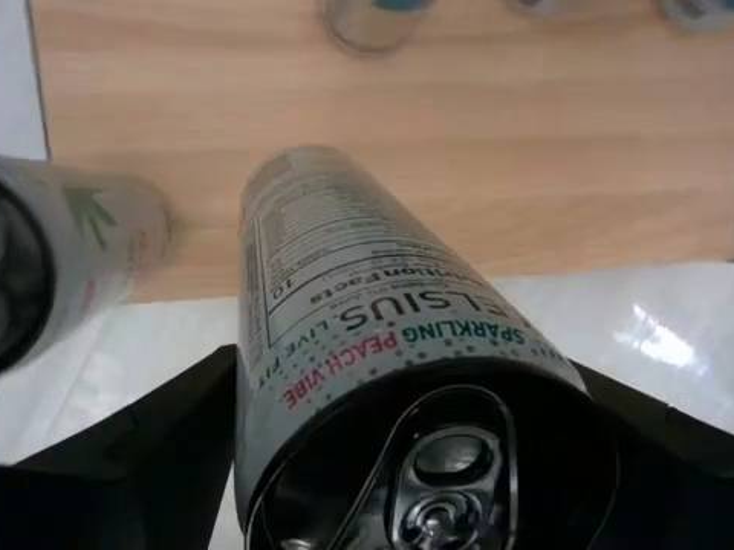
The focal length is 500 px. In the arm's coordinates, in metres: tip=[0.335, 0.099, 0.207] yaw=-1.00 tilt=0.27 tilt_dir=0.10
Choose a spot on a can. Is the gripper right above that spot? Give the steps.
Can: at (416, 410)
Going straight down, the gripper lands at: (372, 366)
Offset right in the picture: about -0.003 m
Offset up in the picture: about 0.005 m, after correcting for the viewing angle (in raw pixels, the point is below the landing spot)
Picture right, in the arm's axes = (cos(yaw), sin(yaw)) = (cos(-1.00), sin(-1.00)) = (0.540, -0.841)
Picture up, in the arm's axes = (-sin(yaw), cos(yaw)) = (0.841, 0.540)
Move = offset right * picture right + offset up * picture up = -0.003 * (0.540, -0.841) + 0.005 * (0.841, 0.540) = (0.003, 0.005) m
New position = tip + move = (0.335, 0.099) + (0.003, 0.005) = (0.338, 0.104) m
Distance to move = sqrt(0.003^2 + 0.005^2) = 0.006 m
Lined up (within 0.02 m)? 0.006 < 0.02, so yes
